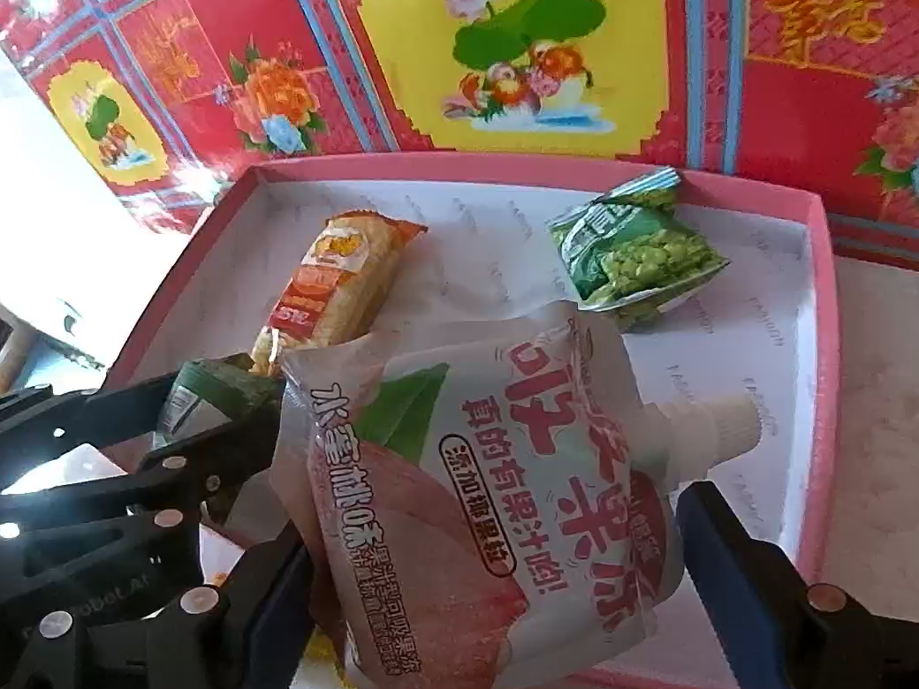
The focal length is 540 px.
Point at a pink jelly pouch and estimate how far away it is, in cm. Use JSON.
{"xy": [498, 541], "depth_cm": 8.5}
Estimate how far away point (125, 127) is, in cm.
26.1
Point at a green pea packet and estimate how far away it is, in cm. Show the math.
Pixel: (631, 261)
Edge pixels: (573, 285), (686, 227)
Size in the image = √((686 − 573)² + (285 − 227)²) = 127 px
Real size ≈ 4.5 cm
Distance = focal length × real size / size in the image = 540 × 4.5 / 127 = 19.1 cm
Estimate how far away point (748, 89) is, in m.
0.158
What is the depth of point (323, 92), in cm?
21.3
